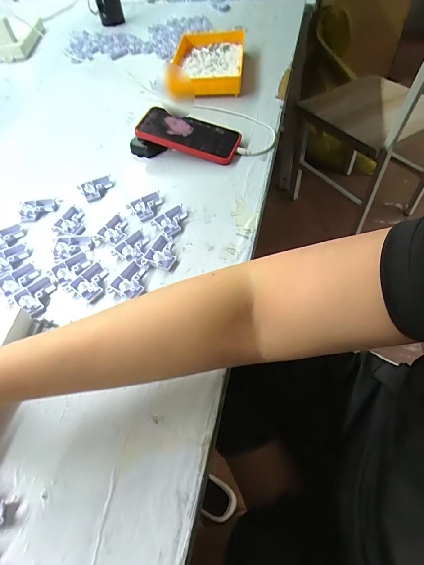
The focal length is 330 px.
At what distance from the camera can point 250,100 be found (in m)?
0.62

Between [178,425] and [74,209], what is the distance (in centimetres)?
33.4

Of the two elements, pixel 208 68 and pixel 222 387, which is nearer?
pixel 222 387

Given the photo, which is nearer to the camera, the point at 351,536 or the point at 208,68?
the point at 351,536

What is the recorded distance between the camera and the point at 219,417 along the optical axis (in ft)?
0.98

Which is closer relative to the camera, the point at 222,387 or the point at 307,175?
the point at 222,387

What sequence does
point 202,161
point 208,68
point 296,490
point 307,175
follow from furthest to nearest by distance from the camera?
point 307,175
point 208,68
point 202,161
point 296,490

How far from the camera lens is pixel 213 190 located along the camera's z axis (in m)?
0.47

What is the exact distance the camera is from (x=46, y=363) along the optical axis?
23.5 cm

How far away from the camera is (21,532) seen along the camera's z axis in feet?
0.83

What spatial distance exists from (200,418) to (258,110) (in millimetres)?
530

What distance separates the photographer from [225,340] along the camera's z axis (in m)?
0.25

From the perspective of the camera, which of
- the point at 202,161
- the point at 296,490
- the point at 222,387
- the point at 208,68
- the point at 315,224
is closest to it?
the point at 222,387

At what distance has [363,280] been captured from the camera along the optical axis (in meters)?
0.20

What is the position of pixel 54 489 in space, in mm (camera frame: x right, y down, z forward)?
(-129, 170, 268)

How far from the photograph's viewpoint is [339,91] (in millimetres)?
1063

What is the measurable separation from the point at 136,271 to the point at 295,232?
1286 millimetres

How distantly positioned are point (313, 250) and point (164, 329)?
12.5cm

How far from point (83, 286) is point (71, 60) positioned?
2.361 feet

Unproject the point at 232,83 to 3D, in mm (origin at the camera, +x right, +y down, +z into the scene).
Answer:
(37, -364, 599)

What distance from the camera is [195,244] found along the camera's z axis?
420 millimetres

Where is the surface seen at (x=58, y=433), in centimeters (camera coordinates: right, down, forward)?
(-13.8, 13.6, 29.5)

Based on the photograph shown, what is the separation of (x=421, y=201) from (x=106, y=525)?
1.54m
